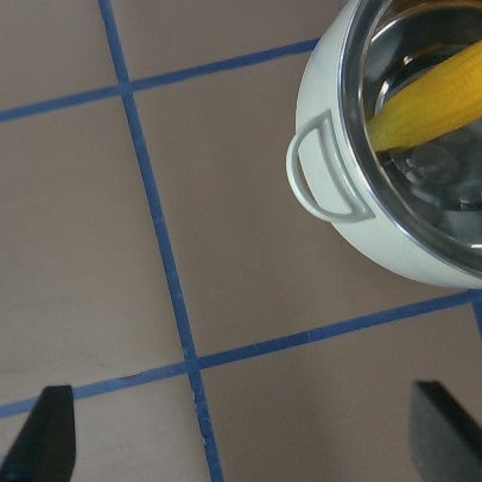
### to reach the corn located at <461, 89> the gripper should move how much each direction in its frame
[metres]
right 0.167, up 0.108, forward 0.220

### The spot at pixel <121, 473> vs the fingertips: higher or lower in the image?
lower

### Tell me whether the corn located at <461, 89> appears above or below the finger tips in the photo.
above

